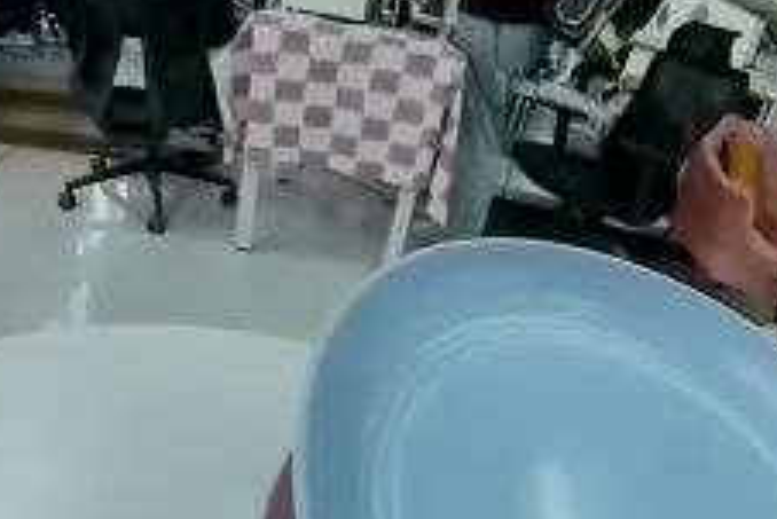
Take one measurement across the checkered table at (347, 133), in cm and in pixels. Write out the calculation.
Actual span ≈ 67.5 cm
Edge pixels: (225, 128), (455, 139)
Span in the image = sqrt((455 - 225)^2 + (139 - 128)^2) = 230 px
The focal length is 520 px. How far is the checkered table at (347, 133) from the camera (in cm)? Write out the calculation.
Depth = focal length * actual span / span in the image = 520 * 67.5 / 230 = 152.6 cm
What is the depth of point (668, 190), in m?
1.678
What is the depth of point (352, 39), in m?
1.333
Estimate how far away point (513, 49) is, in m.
1.422
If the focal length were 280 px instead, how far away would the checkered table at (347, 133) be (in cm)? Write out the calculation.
Depth = focal length * actual span / span in the image = 280 * 67.5 / 230 = 82.2 cm
